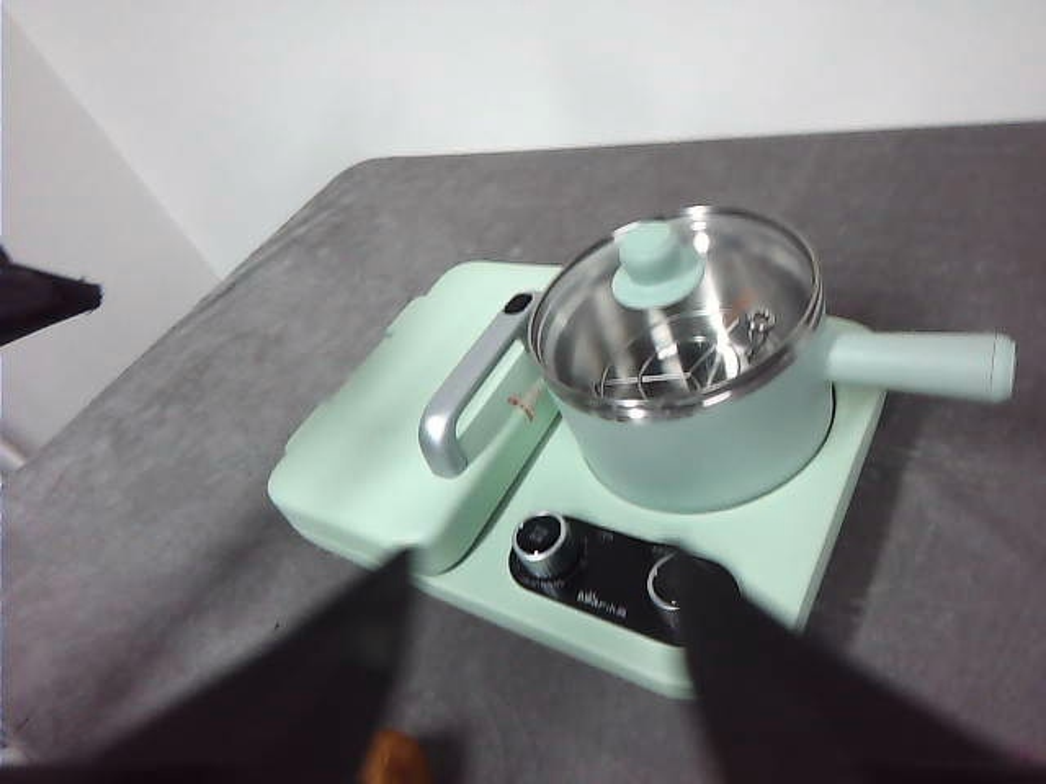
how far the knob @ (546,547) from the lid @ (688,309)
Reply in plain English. About 5.9 inches.
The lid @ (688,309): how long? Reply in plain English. I'd put the lid @ (688,309) at 6.0 inches.
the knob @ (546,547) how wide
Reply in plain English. It measures about 1.3 inches.
